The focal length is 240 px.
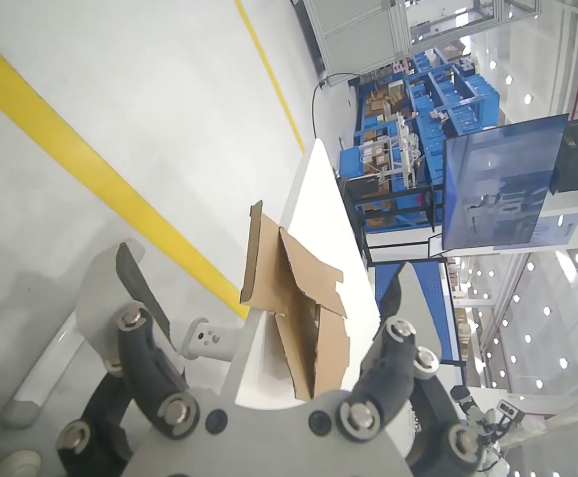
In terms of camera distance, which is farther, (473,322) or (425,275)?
(473,322)

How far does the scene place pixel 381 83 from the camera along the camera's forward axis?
5.374 m

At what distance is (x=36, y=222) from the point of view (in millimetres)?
488

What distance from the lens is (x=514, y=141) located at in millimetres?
1868

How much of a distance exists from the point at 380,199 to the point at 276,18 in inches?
76.83

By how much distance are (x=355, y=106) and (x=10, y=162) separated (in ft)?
17.635

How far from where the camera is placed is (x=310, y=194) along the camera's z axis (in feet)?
1.035

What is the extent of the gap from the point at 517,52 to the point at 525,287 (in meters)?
4.606

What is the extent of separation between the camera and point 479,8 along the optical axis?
2.829m

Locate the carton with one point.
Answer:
(292,303)

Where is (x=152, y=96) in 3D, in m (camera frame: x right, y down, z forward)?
(-0.481, -0.505, 0.826)

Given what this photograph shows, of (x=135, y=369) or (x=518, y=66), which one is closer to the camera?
(x=135, y=369)

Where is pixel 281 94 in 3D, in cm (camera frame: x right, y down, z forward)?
(-5.8, -108.7, 186.4)

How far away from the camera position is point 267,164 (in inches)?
60.48

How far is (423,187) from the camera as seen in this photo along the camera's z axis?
8.289 ft

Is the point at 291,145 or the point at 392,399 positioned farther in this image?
the point at 291,145

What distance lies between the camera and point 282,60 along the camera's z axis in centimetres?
196.8

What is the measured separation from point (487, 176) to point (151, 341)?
2729mm
